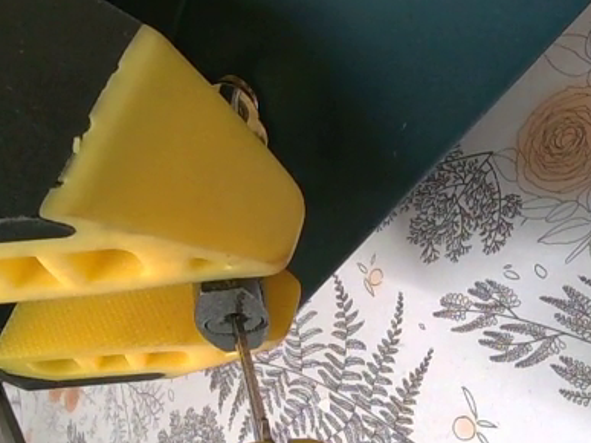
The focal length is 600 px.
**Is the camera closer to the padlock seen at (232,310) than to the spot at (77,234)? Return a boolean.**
false

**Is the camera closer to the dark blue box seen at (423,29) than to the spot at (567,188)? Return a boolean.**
true

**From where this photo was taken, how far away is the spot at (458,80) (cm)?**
roughly 10.1 centimetres

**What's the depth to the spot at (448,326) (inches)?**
roughly 8.5 inches

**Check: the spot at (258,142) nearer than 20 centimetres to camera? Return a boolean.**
true

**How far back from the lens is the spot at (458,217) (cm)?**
roughly 22.9 centimetres

